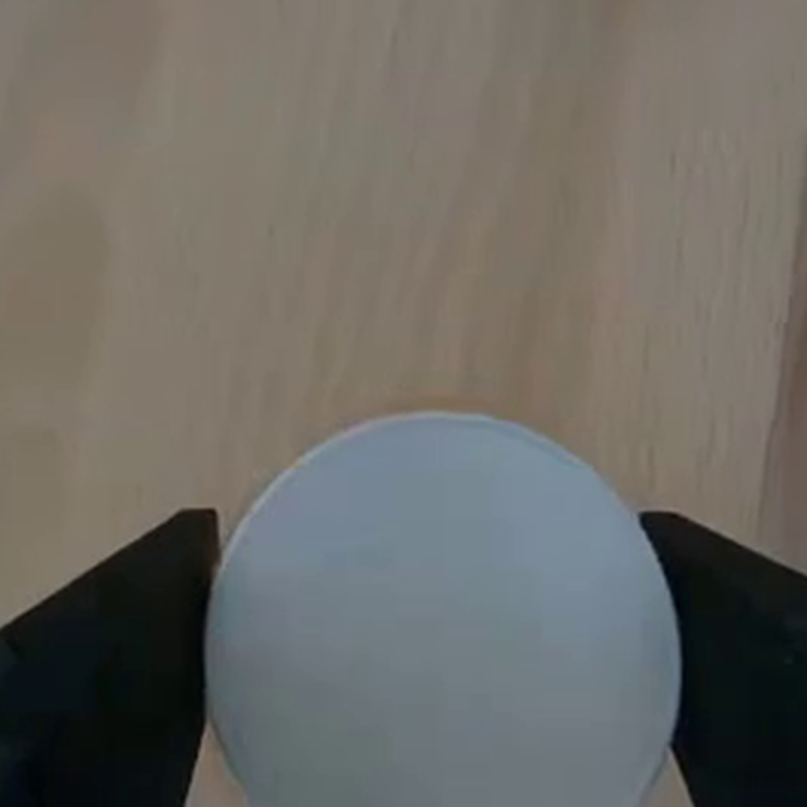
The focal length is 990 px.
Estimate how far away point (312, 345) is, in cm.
16.7
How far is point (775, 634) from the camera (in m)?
0.078
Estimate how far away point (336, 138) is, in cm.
17.0
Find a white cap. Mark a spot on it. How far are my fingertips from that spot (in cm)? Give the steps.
Where the fingertips would meet: at (445, 566), depth ~ 11.0 cm
White cap: at (446, 628), depth ~ 8.6 cm
Forward = object depth - fingertip depth = 8.6 - 11.0 = -2.4 cm
Right of the fingertips ~ -0.2 cm
Down from the fingertips ~ 0.1 cm
Distance = sqrt(forward**2 + right**2 + down**2) = sqrt((-2.4)**2 + (-0.2)**2 + 0.1**2) = 2.4 cm
